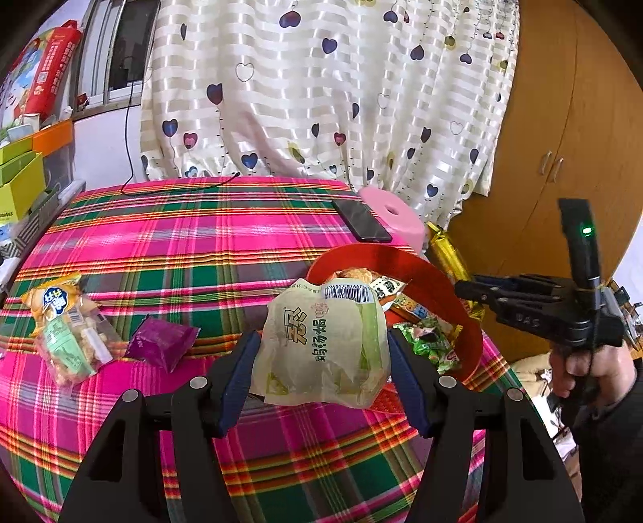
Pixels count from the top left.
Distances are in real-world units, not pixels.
<question>What is the direct line distance between the spot at (205, 327) and the spot at (119, 212)?</question>
<answer>349 millimeters</answer>
<question>What is the direct line distance between the spot at (442, 158) and the spot at (508, 334)?</question>
<answer>751 millimeters</answer>
<question>What is the direct line distance between the spot at (455, 133) and the spot at (281, 285)?</question>
<answer>827 millimeters</answer>
<question>Estimate the camera's range to the spot at (442, 158).</question>
<answer>777 millimeters</answer>
<question>How far into the scene is the spot at (205, 327), counting from the camera?</question>
<answer>240 millimeters</answer>
